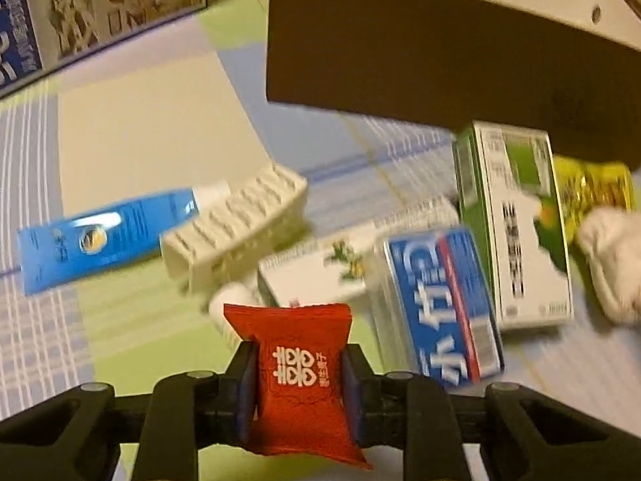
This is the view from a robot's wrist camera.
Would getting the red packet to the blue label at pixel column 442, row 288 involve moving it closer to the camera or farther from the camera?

Farther

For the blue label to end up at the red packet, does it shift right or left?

Left

